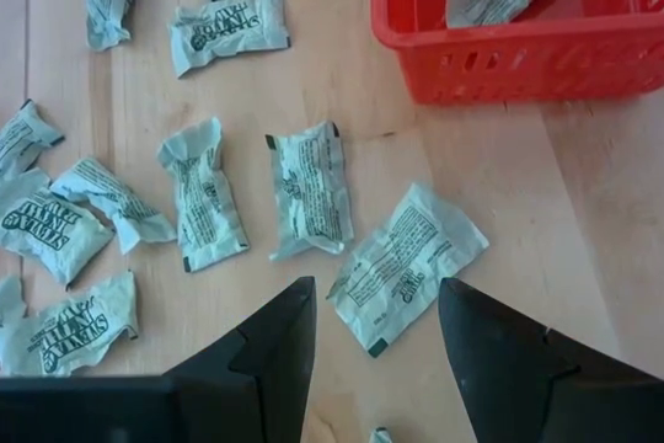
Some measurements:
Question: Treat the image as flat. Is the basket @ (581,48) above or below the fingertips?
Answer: Above.

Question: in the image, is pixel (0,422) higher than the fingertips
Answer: No.

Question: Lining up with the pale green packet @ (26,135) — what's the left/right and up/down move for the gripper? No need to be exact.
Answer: 15cm left / 3cm up.

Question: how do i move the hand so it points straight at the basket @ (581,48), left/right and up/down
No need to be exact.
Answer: 5cm right / 6cm up.

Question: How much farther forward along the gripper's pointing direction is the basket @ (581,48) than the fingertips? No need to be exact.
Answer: ~2cm.

